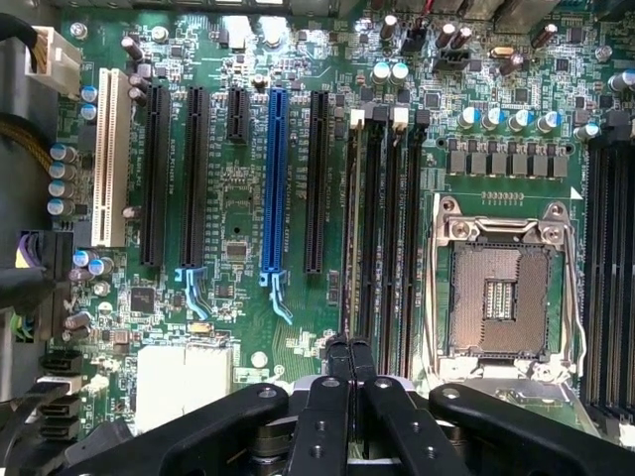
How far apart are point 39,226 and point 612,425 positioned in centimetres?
29.4

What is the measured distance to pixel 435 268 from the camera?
0.645 feet

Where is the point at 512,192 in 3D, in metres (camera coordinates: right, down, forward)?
(0.100, -0.025, 0.198)

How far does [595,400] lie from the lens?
7.64 inches

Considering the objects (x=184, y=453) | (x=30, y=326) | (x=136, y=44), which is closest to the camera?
(x=184, y=453)

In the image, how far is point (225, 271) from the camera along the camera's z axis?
0.654ft

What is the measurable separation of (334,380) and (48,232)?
0.154 metres

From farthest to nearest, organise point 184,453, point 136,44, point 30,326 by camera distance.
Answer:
point 136,44 > point 30,326 > point 184,453

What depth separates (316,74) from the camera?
0.654 ft

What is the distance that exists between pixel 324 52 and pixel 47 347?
0.208 m

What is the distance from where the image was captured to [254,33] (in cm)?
19.9

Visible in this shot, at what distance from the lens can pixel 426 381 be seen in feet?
0.647

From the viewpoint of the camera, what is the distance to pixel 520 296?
0.197 meters

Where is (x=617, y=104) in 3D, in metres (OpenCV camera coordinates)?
(0.155, -0.071, 0.199)

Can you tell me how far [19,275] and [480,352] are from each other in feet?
0.663

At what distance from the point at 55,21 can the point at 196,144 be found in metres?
0.099

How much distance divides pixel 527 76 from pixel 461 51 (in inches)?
1.56

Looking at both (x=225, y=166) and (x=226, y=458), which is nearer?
(x=226, y=458)

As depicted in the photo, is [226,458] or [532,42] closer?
[226,458]

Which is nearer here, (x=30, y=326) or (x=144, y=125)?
(x=30, y=326)

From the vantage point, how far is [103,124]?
0.184 m

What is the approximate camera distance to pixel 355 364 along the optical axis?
0.435ft

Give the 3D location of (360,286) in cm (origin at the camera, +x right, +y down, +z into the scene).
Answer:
(2.2, 2.2, 19.7)
